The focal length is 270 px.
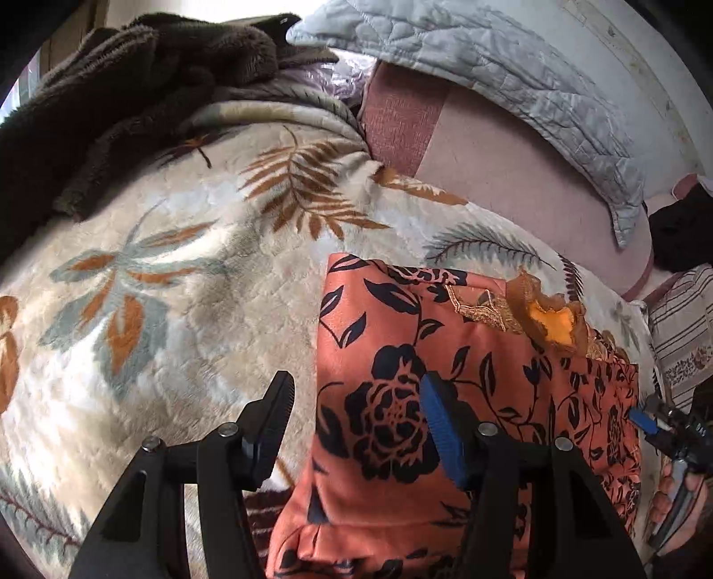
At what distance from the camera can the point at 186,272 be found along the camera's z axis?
153mm

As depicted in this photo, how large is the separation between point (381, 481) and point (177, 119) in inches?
14.49

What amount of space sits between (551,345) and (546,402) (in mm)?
76

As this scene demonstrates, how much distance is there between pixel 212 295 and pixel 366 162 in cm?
26.0

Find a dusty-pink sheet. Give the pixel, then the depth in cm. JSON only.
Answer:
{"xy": [513, 178], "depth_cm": 33.2}

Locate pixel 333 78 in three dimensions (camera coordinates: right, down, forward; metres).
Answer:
(-0.033, -0.355, 0.315)

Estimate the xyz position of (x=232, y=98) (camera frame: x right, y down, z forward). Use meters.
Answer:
(-0.152, -0.258, 0.241)

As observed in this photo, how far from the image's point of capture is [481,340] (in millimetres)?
185

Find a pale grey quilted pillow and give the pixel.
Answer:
(513, 80)

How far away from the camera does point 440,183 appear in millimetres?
365

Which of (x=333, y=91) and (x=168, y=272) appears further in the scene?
(x=333, y=91)

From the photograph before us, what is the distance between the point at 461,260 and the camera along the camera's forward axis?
258mm

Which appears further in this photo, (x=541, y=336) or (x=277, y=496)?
(x=541, y=336)

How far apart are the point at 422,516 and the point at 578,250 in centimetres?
53.2

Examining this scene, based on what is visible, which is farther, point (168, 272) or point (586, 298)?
point (586, 298)

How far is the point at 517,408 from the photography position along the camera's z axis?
16.2 centimetres

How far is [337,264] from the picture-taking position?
0.184 meters

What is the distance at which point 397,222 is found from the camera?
0.260m

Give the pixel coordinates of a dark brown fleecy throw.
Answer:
[134,80]

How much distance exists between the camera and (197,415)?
0.118 m
